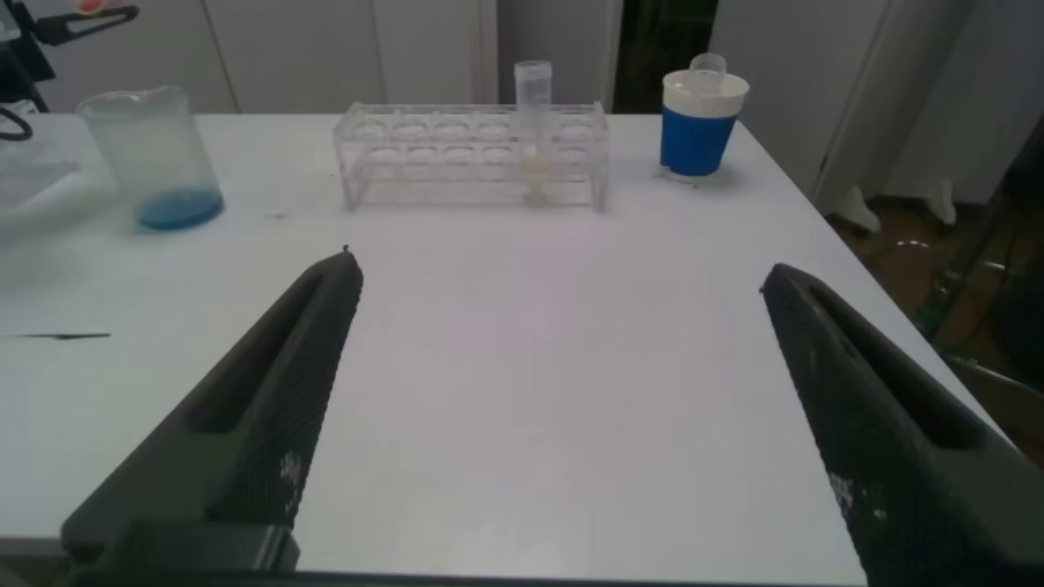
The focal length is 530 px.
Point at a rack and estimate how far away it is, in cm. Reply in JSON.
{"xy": [473, 155], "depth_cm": 50.2}
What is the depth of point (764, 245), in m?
0.440
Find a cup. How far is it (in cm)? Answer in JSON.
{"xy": [702, 121], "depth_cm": 48.6}
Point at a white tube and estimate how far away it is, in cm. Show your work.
Pixel: (534, 121)
Endpoints: (532, 60), (535, 204)
Size in pixels = √((535 − 532)² + (204 − 60)²) = 144 px
Real size ≈ 12.3 cm
Depth = focal length × real size / size in pixels = 530 × 12.3 / 144 = 45.3 cm
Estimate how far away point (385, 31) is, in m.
1.270
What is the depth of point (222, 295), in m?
0.394
